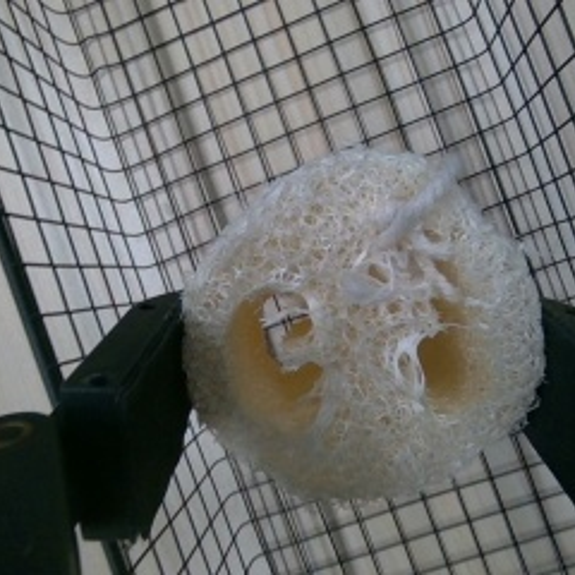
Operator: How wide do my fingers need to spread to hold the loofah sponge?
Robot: 5.6 centimeters
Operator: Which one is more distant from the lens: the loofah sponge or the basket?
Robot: The basket
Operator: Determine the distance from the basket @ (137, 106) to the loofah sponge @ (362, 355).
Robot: 16.3 centimeters
